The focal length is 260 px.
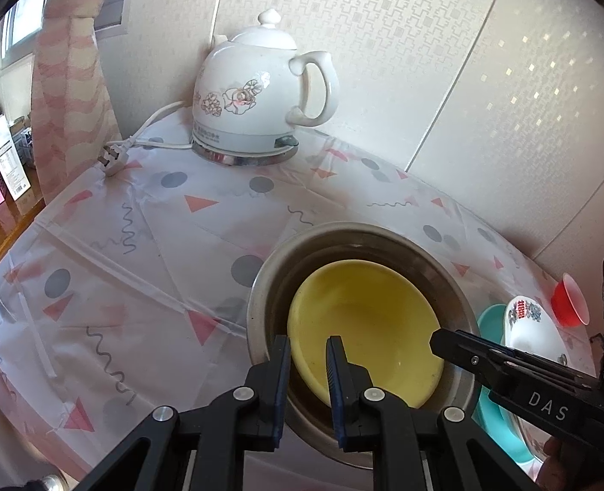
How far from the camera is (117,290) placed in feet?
0.556

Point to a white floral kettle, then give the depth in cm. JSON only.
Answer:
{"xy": [261, 99], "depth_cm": 25.2}

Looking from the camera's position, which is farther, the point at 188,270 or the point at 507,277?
the point at 507,277

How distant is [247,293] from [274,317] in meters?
0.058

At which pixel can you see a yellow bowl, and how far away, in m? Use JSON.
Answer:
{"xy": [364, 318], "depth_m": 0.192}

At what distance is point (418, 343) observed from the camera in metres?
0.174

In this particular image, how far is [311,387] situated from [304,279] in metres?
0.075

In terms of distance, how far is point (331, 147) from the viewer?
0.395m

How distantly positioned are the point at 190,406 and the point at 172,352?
0.039 m

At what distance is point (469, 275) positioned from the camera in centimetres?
28.8

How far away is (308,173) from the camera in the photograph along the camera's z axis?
328mm

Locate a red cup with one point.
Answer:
(569, 305)

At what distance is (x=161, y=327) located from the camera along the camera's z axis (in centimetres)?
16.2

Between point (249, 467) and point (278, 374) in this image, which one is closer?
point (278, 374)

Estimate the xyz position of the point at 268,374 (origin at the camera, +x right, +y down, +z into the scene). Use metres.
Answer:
(-0.013, 0.046, 0.087)

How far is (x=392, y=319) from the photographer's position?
0.193 meters

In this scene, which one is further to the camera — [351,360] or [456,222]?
[456,222]

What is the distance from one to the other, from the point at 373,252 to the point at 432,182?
0.306 meters

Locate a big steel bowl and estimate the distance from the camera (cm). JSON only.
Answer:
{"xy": [266, 284], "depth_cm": 15.0}

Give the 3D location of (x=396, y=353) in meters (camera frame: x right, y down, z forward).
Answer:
(0.072, 0.081, 0.179)

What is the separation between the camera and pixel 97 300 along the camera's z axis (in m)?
0.159
